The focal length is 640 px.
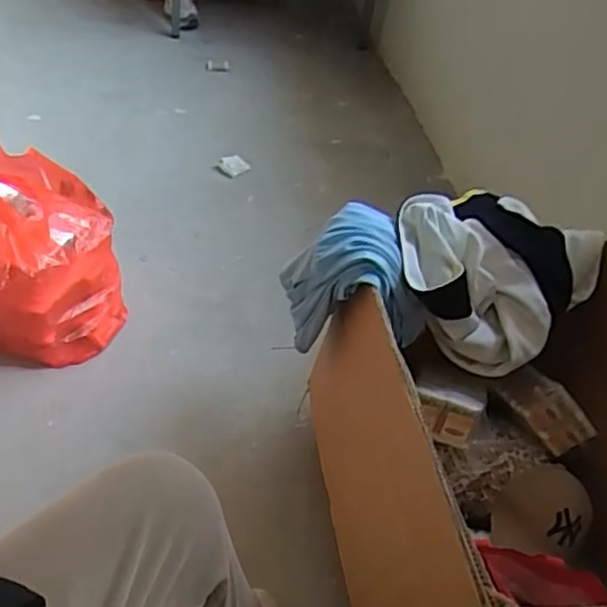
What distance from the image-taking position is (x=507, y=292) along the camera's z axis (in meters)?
1.032

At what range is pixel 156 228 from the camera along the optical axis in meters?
1.729

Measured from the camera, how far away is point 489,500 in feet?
3.540

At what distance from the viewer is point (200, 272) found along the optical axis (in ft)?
5.032

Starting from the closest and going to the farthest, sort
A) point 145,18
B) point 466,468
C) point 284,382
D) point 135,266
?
point 466,468
point 284,382
point 135,266
point 145,18

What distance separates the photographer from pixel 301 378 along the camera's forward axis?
1.240 meters

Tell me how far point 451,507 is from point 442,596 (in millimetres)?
97

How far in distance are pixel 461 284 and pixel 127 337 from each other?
0.726 m

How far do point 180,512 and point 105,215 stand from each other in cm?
93.9

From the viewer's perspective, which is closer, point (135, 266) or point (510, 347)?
point (510, 347)

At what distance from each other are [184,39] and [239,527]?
2017 millimetres

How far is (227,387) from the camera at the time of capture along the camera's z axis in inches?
51.00

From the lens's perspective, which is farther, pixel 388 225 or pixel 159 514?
pixel 388 225

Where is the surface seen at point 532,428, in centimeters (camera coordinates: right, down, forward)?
(37.2, 21.1, 109.3)

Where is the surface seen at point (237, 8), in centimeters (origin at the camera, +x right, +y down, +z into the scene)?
(-27.4, -113.9, 267.8)

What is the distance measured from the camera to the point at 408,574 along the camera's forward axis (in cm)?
73.3

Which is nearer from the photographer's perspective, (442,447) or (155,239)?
(442,447)

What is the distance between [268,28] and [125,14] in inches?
21.26

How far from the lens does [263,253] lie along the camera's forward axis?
61.71 inches

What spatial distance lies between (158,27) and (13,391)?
184.1cm

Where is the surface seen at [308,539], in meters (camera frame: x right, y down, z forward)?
(0.010, 0.401, 1.053)

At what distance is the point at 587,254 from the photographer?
1083 millimetres

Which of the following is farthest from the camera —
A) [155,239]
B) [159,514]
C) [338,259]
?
[155,239]
